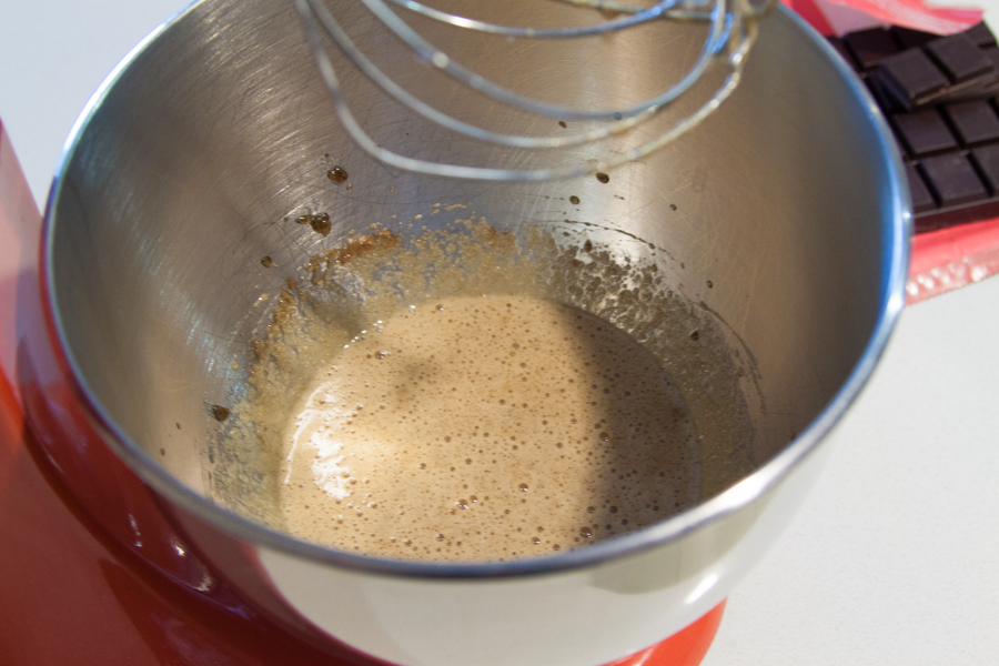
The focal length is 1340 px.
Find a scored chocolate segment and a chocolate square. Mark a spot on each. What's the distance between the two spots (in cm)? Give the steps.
Scored chocolate segment: at (954, 180), depth ≈ 42.7 cm
Chocolate square: at (911, 78), depth ≈ 43.5 cm
Offset in the image plane ≈ 3.6 cm
Depth offset = 43.5 − 42.7 = 0.8 cm
Total distance = √(offset in the image plane² + depth offset²) = √(3.6² + 0.8²) = 3.7 cm
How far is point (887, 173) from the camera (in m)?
0.304
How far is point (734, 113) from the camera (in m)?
0.362
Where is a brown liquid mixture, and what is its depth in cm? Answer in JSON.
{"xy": [467, 400], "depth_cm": 39.6}
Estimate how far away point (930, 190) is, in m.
0.427
